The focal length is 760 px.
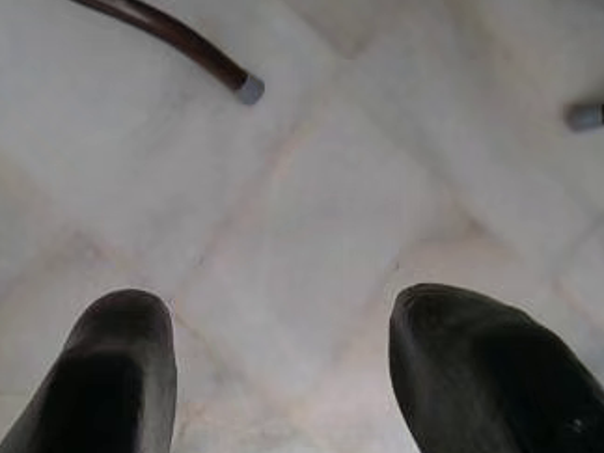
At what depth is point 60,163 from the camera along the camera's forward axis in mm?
662

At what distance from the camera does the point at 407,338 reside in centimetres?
9.4

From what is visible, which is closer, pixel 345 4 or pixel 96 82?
pixel 96 82

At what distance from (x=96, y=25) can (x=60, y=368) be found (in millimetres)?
672

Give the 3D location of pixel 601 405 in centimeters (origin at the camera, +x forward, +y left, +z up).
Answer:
(7.0, -2.6, -1.6)

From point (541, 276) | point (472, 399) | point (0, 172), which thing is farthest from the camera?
point (541, 276)

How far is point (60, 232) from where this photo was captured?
0.650m

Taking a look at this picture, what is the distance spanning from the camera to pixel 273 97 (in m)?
0.720

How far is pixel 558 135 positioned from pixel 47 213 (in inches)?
19.92

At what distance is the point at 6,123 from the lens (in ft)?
2.156

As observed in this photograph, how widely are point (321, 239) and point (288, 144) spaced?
0.095 metres

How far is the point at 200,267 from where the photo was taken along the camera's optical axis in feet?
2.209

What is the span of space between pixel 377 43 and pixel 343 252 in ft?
0.703

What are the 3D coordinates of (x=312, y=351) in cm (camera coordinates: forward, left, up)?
(68.2, -0.8, -11.4)

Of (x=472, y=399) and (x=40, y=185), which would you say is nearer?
(x=472, y=399)

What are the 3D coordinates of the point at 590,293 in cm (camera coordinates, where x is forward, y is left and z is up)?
(75.4, -27.1, -6.6)

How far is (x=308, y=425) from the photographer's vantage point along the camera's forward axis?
0.668m

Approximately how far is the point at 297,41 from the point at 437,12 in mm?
158

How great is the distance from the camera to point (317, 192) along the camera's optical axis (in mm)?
711

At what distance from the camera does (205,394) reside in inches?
25.72

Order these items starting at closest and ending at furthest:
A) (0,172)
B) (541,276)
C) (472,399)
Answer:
(472,399), (0,172), (541,276)

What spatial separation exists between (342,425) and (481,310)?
0.610m

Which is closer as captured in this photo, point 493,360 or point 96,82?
point 493,360
